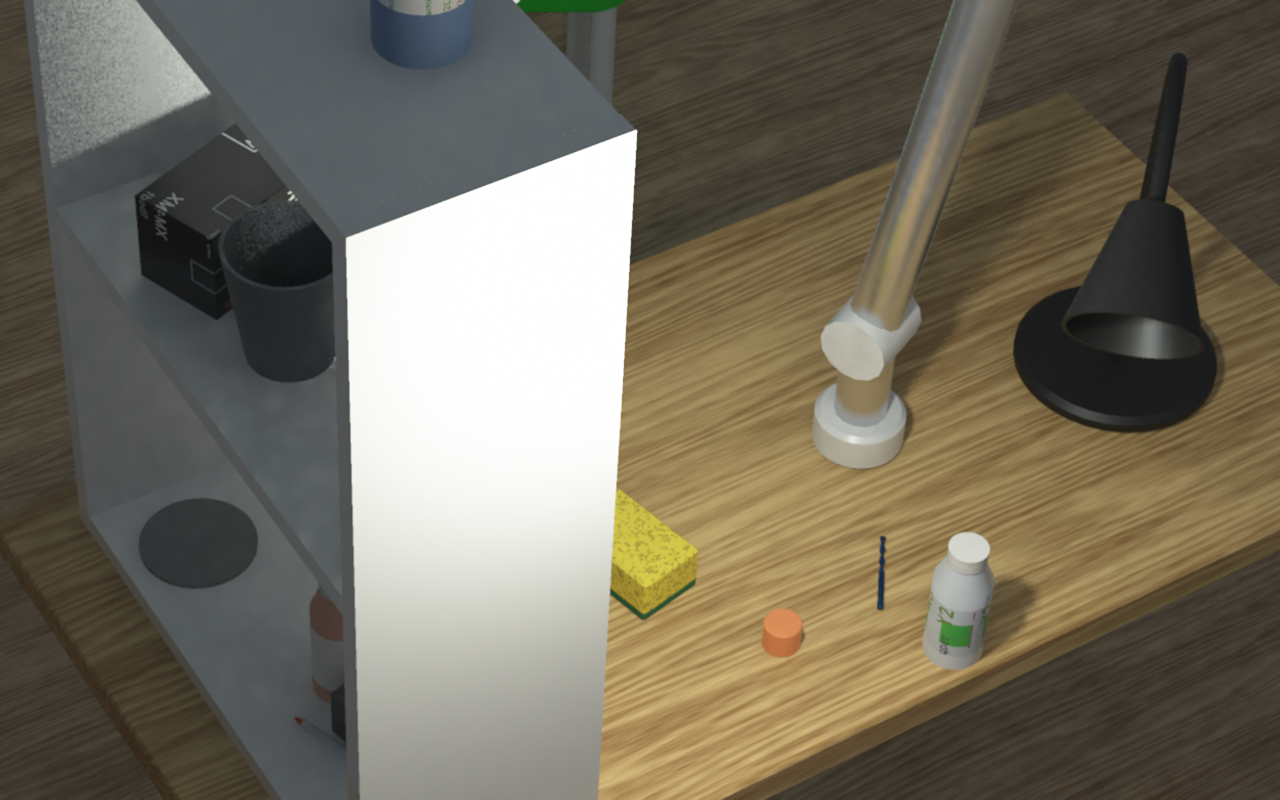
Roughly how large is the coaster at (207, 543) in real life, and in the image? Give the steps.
Actual size ≈ 8.8 cm
Opposite edges: (139, 543), (257, 543)
Size in pixels = 257 - 139 = 118 px
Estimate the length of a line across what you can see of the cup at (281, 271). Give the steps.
Actual size ≈ 11.9 cm
Opposite edges: (264, 203), (308, 379)
Size in pixels = sqrt((308 - 264)^2 + (379 - 203)^2) = 181 px
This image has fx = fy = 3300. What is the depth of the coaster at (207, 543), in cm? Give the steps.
Depth = focal length * actual size / size in pixels = 3300 * 8.8 / 118 = 246.1 cm
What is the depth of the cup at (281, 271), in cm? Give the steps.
Depth = focal length * actual size / size in pixels = 3300 * 11.9 / 181 = 217.0 cm
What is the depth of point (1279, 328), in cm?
273.4
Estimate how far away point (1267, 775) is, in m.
3.46
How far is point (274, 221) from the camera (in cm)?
215.9
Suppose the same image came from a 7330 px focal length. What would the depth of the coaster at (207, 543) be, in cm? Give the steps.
Depth = focal length * actual size / size in pixels = 7330 * 8.8 / 118 = 546.6 cm
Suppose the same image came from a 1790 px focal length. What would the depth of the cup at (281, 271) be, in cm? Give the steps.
Depth = focal length * actual size / size in pixels = 1790 * 11.9 / 181 = 117.7 cm
